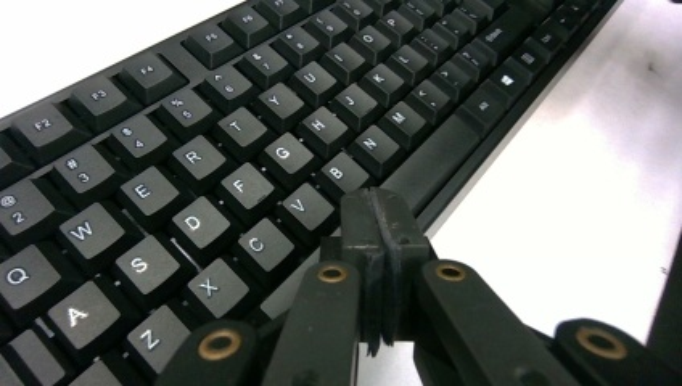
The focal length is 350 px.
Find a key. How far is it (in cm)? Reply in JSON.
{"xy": [98, 235], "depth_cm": 10.2}
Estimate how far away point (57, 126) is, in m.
0.113
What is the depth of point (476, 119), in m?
0.152
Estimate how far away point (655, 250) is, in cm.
15.9
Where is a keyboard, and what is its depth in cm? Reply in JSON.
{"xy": [184, 164], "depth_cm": 11.6}
